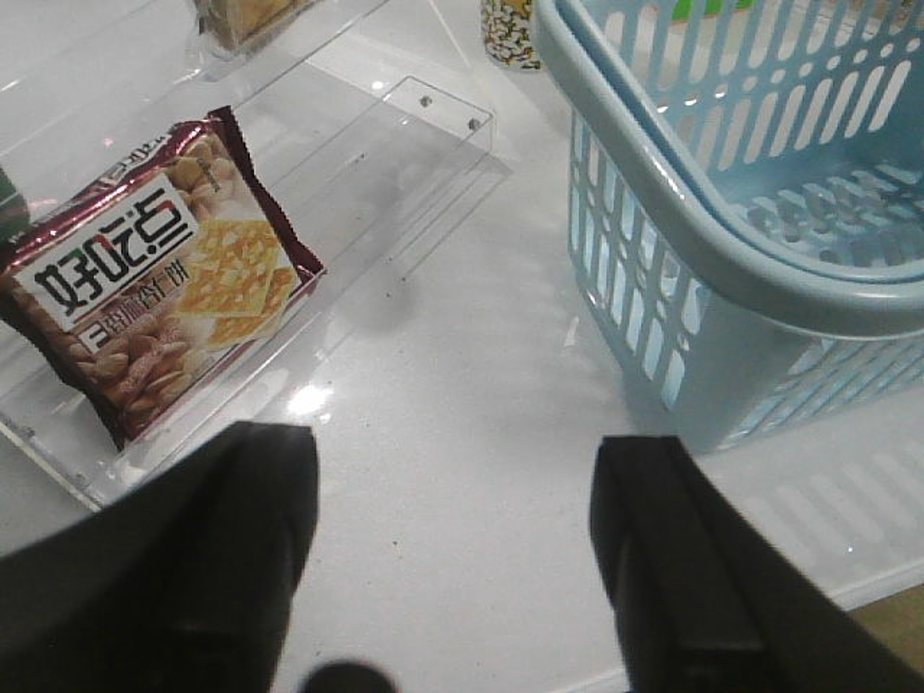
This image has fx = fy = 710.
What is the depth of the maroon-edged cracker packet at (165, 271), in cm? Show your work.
Actual span ≈ 13.5 cm
Edges: (47, 356), (271, 197)
Span in pixels = √((271 − 47)² + (356 − 197)²) = 275 px
Distance from the camera = focal length × actual span / span in pixels = 710 × 13.5 / 275 = 34.9 cm
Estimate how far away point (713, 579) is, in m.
0.079
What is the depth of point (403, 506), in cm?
36.9
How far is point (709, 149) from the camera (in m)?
0.448
